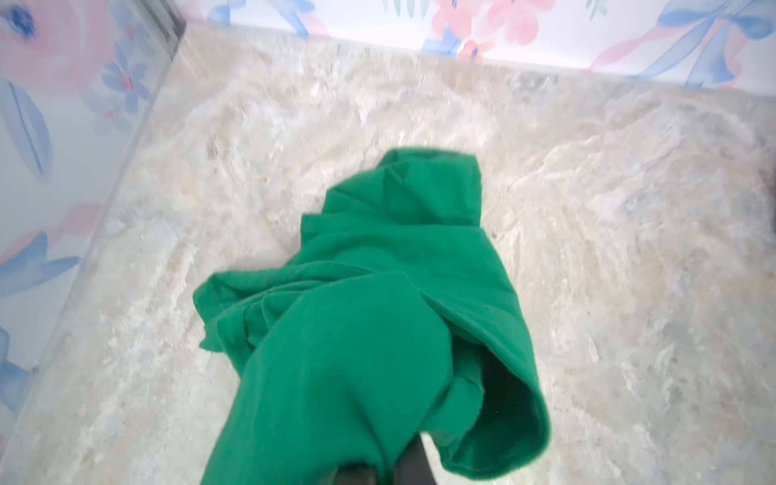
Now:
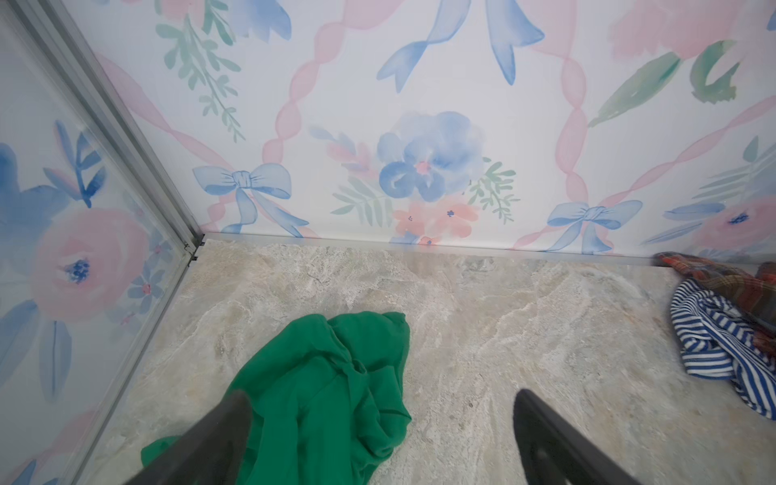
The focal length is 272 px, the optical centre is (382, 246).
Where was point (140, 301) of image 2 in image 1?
[122, 96]
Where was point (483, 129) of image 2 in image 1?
out of view
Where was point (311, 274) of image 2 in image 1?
[318, 77]
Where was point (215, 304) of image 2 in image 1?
[204, 103]
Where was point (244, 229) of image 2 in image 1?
[234, 17]
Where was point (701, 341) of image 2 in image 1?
out of view
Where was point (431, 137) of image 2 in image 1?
out of view
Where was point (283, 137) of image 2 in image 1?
out of view
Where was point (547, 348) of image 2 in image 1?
[603, 189]
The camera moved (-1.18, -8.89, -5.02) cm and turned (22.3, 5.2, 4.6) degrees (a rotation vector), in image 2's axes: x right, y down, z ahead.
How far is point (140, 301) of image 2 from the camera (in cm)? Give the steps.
Match in image 1: (122, 96)
Lens distortion: small, but non-square pixels can throw off triangulation
Estimated depth ≈ 40.2 cm
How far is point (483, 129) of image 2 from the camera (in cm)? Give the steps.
Match in image 1: out of view, so can't triangulate
Estimated depth ≈ 35.2 cm
